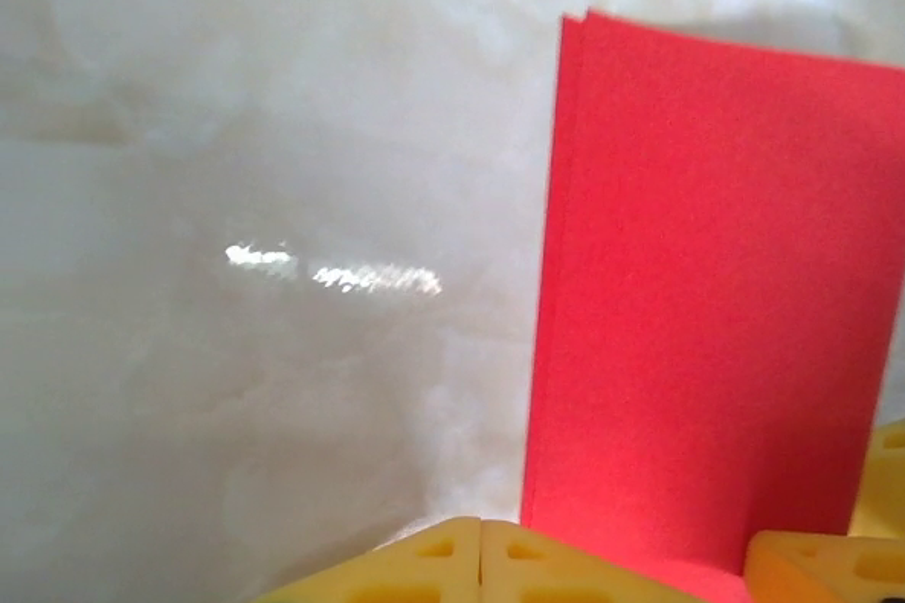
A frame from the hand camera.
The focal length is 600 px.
so is the red paper at pixel (737, 187) left of the tool tip or what No
gripper pushed 10 cm where it points... still short of the red paper at pixel (737, 187)? No
